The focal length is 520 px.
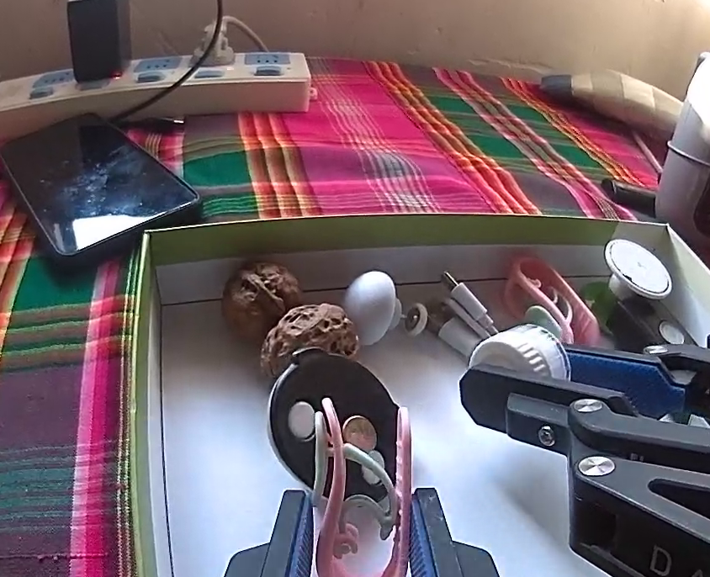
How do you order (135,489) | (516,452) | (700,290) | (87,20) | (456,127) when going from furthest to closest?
1. (456,127)
2. (87,20)
3. (700,290)
4. (516,452)
5. (135,489)

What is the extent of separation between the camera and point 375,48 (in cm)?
49.2

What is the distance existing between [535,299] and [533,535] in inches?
3.62

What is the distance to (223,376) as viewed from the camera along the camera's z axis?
0.166 m

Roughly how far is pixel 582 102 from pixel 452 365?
1.291 ft

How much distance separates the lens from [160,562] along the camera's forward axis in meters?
0.102

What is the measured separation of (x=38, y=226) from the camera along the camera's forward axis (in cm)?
20.7

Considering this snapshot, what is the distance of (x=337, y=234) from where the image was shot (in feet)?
0.616

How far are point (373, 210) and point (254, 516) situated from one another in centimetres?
16.4

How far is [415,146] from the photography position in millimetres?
325

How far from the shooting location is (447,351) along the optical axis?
0.615ft

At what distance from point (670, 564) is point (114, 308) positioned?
0.630 feet

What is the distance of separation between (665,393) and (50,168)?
0.297 m

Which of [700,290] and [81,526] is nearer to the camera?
[81,526]

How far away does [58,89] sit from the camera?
0.308m

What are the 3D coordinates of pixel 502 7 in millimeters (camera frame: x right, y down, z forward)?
(153, -305, 481)

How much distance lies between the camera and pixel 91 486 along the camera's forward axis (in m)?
0.131

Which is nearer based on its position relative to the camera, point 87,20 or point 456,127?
point 87,20

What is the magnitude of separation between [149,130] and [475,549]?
1.027 ft

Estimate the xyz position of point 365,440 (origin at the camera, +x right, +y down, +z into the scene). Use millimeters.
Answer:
(3, 38, 125)

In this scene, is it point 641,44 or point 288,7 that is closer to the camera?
point 288,7

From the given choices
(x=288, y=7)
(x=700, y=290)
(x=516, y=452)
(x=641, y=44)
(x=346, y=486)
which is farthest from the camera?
(x=641, y=44)

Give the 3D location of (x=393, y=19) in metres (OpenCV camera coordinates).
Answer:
(0.037, -0.275, 0.476)
